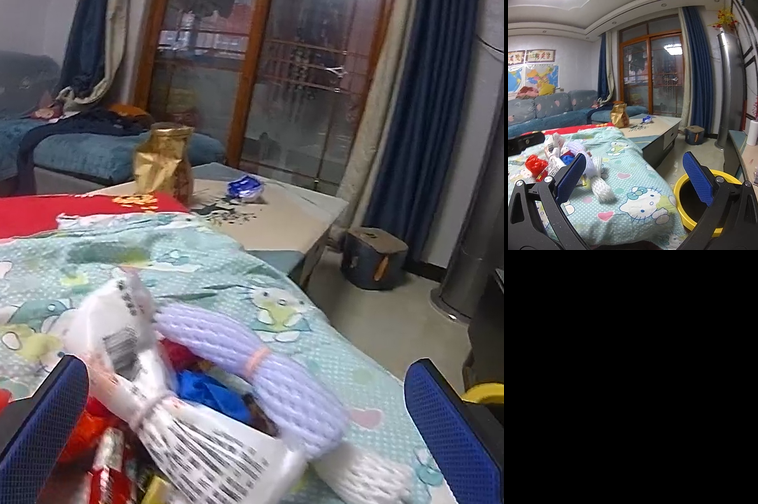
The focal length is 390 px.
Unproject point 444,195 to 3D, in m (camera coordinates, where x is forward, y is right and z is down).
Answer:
(2.061, 1.118, -0.331)

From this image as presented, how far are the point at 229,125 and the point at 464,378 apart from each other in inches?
85.36

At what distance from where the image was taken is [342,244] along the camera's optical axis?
2.18 m

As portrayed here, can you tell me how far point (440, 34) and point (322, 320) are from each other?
1995 millimetres

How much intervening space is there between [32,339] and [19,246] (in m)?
0.17

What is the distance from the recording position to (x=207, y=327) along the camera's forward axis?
0.26 m

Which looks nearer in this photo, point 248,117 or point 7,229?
point 7,229

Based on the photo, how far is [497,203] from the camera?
1601 millimetres

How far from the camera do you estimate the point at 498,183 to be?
1.58 m

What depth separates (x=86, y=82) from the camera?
2.34 metres

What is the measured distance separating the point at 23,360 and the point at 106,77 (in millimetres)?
2612

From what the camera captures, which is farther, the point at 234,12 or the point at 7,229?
the point at 234,12

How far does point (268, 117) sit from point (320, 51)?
0.58 metres

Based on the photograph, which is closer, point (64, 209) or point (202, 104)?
point (64, 209)

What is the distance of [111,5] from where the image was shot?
223.2 centimetres

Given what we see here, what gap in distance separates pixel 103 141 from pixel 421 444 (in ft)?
6.24

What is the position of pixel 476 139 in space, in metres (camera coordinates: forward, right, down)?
(1.902, 1.277, -0.645)

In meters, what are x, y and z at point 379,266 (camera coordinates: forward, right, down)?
(1.872, 0.634, 0.074)

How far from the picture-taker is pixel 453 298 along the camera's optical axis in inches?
71.68

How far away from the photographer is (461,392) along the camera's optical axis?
1245 millimetres

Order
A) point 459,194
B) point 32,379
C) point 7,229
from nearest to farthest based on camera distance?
point 32,379 < point 7,229 < point 459,194

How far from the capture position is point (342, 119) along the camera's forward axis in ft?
7.87

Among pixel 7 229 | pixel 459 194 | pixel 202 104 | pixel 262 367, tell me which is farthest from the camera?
pixel 202 104
